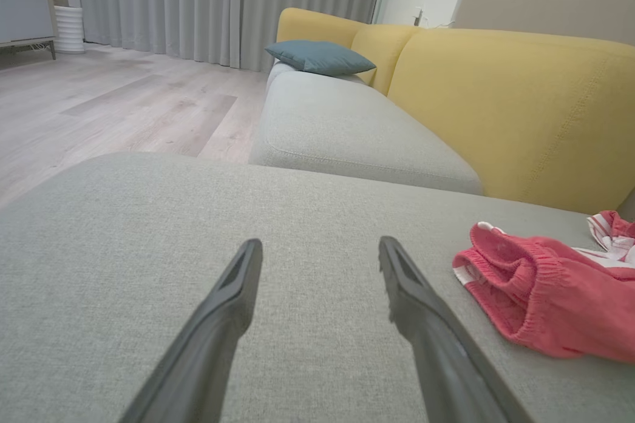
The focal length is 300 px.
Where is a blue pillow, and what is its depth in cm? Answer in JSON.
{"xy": [317, 57], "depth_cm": 154.7}
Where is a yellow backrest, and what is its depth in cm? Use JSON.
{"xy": [554, 108], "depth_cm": 59.9}
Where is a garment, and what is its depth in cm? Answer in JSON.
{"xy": [608, 304], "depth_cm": 21.3}
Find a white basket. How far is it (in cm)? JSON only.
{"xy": [68, 43], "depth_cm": 240.3}
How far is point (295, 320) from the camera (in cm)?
22.0
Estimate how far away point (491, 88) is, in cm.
78.8
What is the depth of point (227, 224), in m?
0.298
